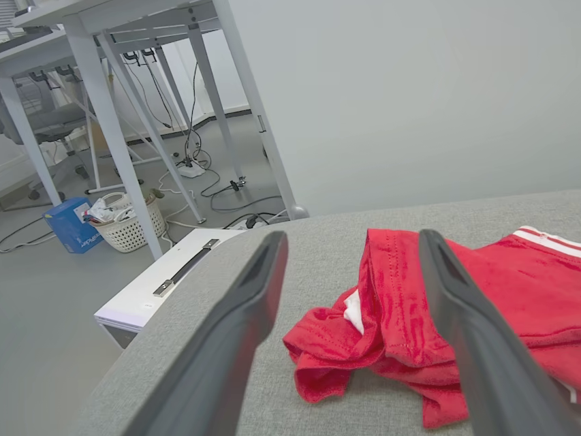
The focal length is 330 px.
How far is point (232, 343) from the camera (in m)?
0.069
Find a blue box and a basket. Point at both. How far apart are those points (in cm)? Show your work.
Blue box: at (77, 235), depth ≈ 130.4 cm
Basket: at (120, 231), depth ≈ 121.2 cm
Gap across the image ≈ 23.8 cm
Depth gap = 130.4 - 121.2 = 9.2 cm
Distance = √(gap across the image² + depth gap²) = √(23.8² + 9.2²) = 25.5 cm
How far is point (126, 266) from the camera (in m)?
1.184
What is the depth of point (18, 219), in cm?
191.2
